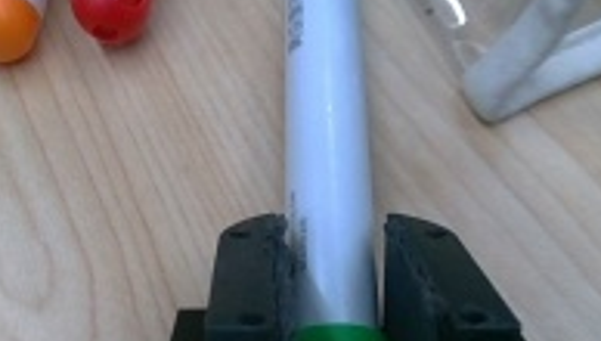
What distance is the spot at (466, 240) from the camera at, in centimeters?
approximately 12.7 cm
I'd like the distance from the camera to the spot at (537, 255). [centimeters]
approximately 12.6 cm
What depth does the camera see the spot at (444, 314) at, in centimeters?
approximately 7.3 cm
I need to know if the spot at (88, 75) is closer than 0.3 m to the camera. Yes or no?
yes
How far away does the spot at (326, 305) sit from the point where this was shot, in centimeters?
approximately 8.9 cm
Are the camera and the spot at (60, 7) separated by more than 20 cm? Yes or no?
no
